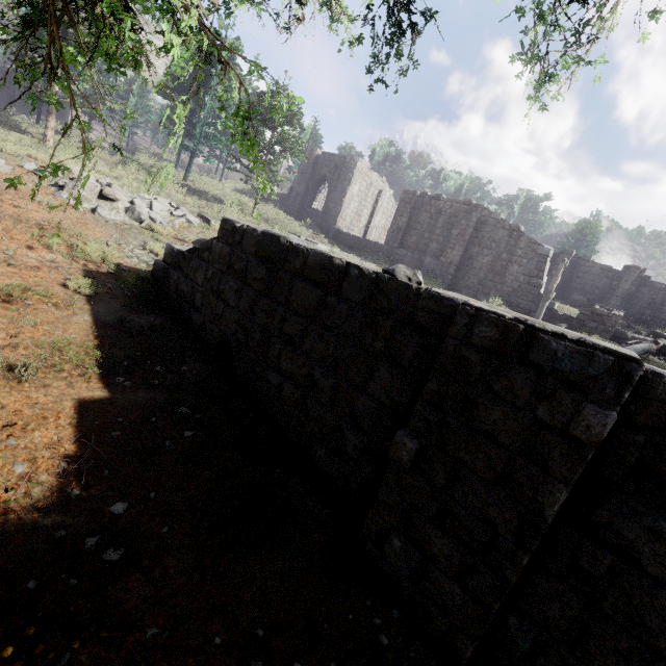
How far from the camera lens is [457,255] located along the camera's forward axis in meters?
22.8

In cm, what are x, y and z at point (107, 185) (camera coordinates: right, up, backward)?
(-745, 487, -1101)

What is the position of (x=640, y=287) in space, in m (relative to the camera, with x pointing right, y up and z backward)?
(22.35, 3.29, -24.20)

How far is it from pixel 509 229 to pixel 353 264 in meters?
21.0

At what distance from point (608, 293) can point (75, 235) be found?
31880 millimetres

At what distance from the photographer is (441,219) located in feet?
78.4

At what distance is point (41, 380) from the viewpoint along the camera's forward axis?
3.98m

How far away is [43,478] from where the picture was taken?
124 inches

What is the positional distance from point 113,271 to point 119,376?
3.86 m

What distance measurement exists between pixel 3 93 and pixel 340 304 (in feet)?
192

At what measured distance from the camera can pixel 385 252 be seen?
86.4 feet

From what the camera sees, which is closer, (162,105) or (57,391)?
(57,391)

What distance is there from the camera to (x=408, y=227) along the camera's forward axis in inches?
1005

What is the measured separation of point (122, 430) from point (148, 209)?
34.2 ft

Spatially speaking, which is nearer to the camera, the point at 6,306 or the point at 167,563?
the point at 167,563

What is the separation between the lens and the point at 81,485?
328 centimetres

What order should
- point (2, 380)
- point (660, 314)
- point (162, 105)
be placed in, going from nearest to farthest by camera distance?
point (2, 380) → point (660, 314) → point (162, 105)

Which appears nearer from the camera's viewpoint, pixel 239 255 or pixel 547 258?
pixel 239 255

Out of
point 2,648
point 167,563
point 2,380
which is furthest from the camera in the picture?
point 2,380

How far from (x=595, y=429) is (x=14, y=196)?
11.2m

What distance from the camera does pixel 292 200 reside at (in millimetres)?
31016

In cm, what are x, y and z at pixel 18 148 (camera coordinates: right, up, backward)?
(-1113, 653, -1177)

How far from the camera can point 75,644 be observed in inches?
87.8
